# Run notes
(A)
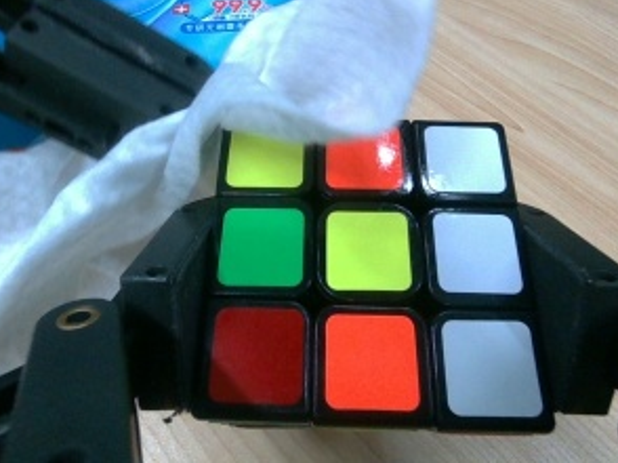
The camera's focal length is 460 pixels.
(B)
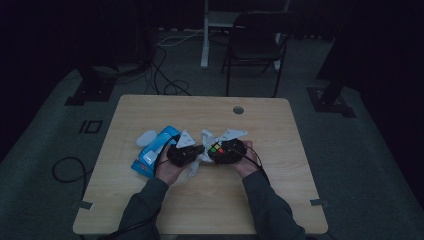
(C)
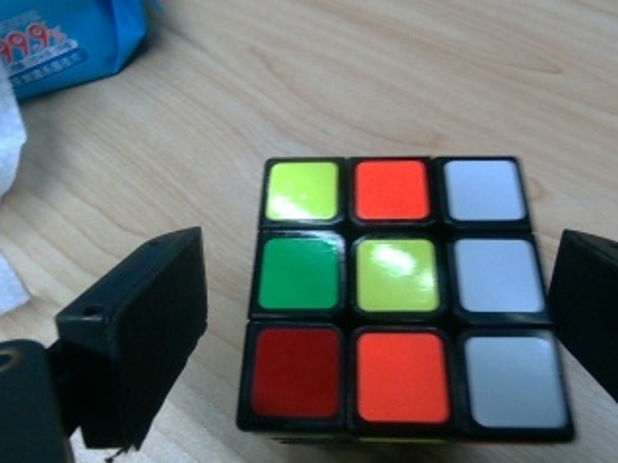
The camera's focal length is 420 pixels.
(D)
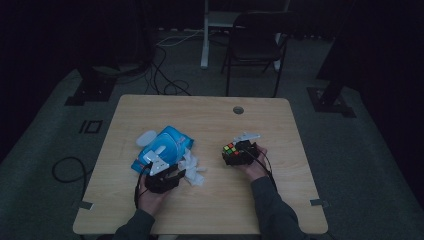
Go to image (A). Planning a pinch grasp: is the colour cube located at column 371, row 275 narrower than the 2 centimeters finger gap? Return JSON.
{"value": false}

